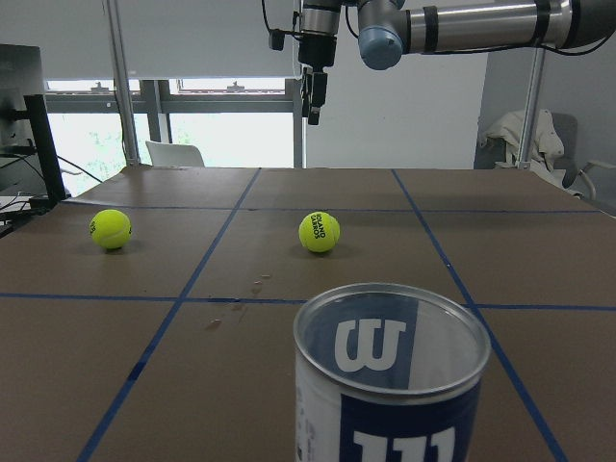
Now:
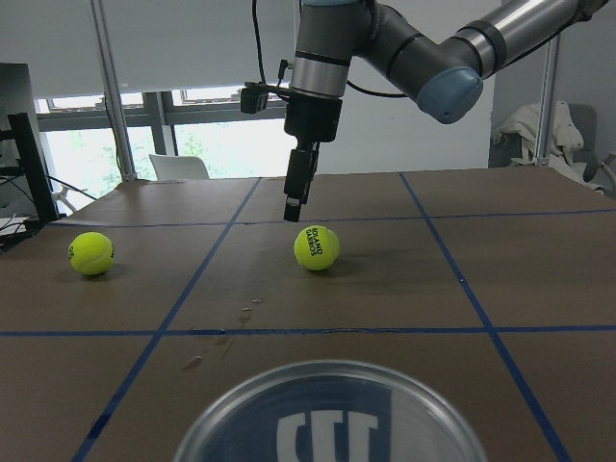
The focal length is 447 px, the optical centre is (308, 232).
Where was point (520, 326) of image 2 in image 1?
[497, 304]
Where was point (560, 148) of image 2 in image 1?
[542, 155]
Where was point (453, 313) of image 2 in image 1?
[440, 292]
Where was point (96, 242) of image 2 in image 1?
[116, 218]
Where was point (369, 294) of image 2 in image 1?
[366, 273]
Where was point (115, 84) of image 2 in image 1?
[125, 71]
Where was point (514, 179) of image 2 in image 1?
[498, 180]
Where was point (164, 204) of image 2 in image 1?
[170, 188]
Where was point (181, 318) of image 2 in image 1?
[198, 287]
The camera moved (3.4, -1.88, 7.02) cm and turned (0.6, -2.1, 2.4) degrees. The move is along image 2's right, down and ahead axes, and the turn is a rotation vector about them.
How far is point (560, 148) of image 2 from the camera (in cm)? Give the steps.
Match in image 1: (542, 155)
Lens distortion: small
With the camera's turn undone = (542, 155) rotated by (-0.6, 2.1, -2.4) degrees = (559, 148)
Disparity in x = 559 - 560 = -1 px, too small to triangulate
Depth by eye ~ 244.0 cm
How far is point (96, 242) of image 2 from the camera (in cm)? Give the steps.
Match in image 1: (116, 218)
Lens distortion: small
With the camera's turn undone = (116, 218) rotated by (-0.6, 2.1, -2.4) degrees = (135, 230)
Disparity in x = 135 - 96 = 39 px
Pixels from centre = 135 - 308 = -173 px
Depth = (focal length * move right - pixels from centre * move ahead) / disparity = (447 * 3.4 - (-173) * 7.02) / 39 = (1519.8 - (-1214.46)) / 39 = 2734.26 / 39 = 70.1 cm
